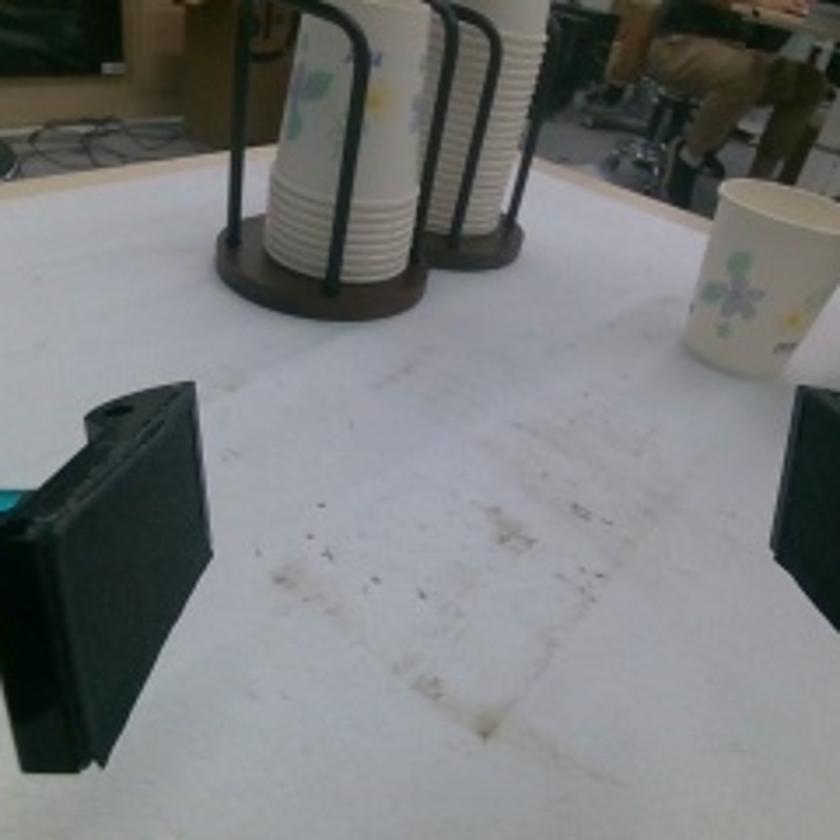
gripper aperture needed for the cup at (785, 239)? 5.8 centimetres.
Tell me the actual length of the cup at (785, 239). 9.8 centimetres.
